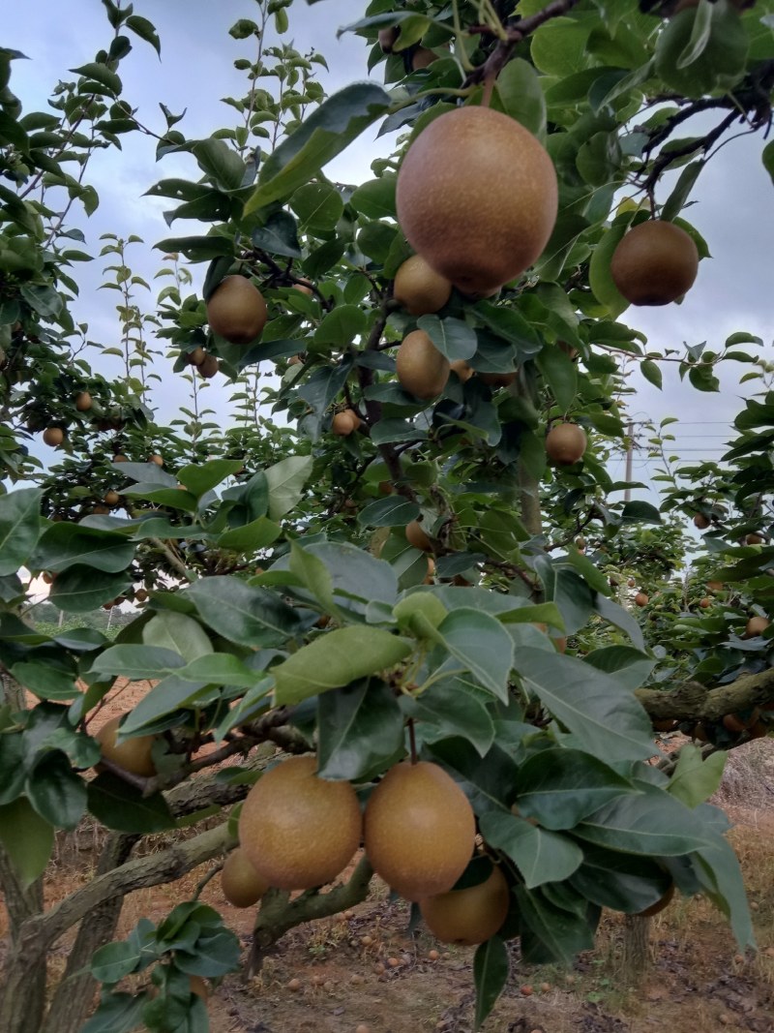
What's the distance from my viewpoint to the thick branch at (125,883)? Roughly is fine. It's about 1.15 metres away.
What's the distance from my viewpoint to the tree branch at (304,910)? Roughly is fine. It's about 1.26 metres away.
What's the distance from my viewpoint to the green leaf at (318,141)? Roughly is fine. It's about 0.63 metres away.
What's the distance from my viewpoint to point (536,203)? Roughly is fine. It's about 0.65 metres away.
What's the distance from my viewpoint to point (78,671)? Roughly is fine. It's about 0.76 metres away.
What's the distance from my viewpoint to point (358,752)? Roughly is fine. It's about 0.60 metres away.
